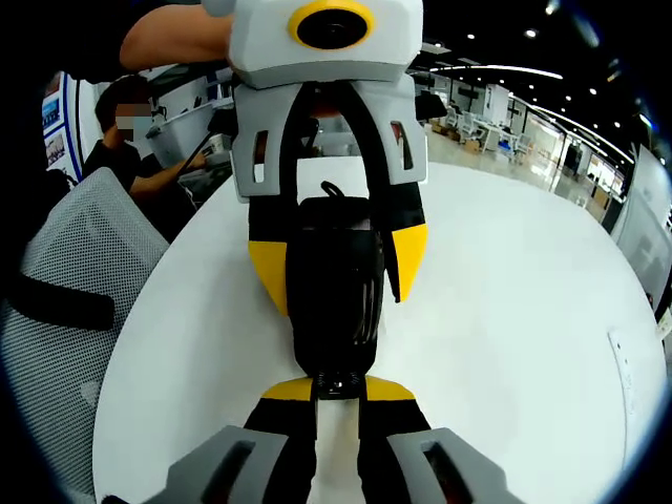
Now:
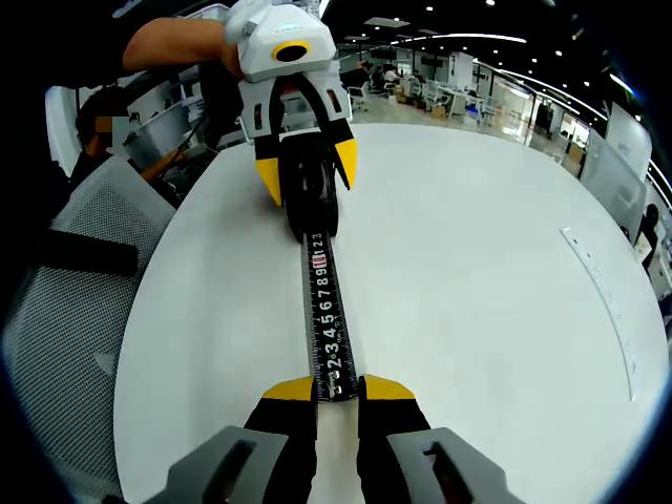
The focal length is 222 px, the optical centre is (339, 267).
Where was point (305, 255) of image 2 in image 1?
hidden
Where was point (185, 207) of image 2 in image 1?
[179, 243]
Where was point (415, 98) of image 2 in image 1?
[450, 129]
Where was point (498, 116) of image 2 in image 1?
[528, 154]
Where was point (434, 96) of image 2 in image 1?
[469, 128]
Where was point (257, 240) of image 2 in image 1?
[252, 338]
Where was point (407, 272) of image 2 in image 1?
hidden
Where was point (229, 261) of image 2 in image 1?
[213, 360]
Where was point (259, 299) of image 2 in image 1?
hidden
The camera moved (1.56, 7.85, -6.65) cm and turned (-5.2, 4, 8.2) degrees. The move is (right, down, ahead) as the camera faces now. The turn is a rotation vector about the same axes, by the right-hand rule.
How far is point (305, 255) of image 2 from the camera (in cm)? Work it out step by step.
Match in image 1: hidden, so can't triangulate
Depth by eye: about 18.5 cm
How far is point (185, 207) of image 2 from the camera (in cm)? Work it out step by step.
Match in image 1: (179, 243)
Lens distortion: too large to triangulate
Depth by eye: about 29.2 cm
